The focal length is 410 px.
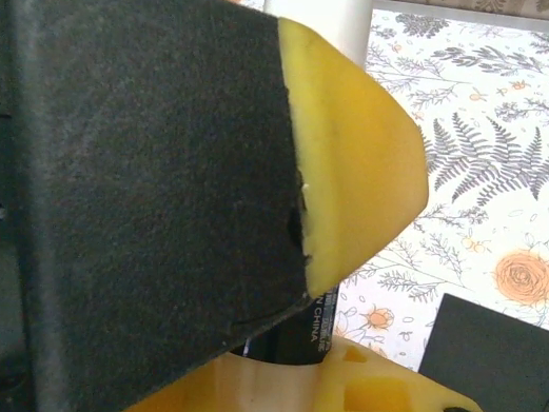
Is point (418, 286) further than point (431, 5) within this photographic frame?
No

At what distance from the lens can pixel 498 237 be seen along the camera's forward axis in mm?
355

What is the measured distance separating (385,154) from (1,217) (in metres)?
0.051

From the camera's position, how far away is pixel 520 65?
43.0 centimetres

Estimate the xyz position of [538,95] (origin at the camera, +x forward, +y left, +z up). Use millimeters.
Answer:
(409, -258, 108)

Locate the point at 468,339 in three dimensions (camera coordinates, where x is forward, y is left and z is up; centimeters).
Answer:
(32.3, -15.0, -10.4)

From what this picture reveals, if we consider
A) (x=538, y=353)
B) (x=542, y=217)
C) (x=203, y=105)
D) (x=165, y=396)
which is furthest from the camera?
(x=542, y=217)

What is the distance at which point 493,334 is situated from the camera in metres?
0.321

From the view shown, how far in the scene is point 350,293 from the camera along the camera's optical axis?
36.0 centimetres

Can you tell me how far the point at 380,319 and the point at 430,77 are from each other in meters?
0.266

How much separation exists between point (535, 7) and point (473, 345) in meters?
0.385

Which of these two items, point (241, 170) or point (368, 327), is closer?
point (241, 170)

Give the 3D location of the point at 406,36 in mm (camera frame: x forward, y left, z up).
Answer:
(481, -152, 197)

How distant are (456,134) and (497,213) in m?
0.090

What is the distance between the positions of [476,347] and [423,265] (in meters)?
0.075

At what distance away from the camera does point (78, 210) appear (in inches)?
1.65

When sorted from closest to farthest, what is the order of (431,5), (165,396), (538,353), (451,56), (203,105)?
(203,105) → (165,396) → (538,353) → (451,56) → (431,5)

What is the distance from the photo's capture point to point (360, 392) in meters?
0.071

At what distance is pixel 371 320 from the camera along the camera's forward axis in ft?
1.135

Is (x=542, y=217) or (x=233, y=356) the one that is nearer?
(x=233, y=356)

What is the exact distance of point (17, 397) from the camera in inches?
1.85

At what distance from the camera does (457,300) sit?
0.338 metres

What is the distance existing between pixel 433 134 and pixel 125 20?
41.1 cm
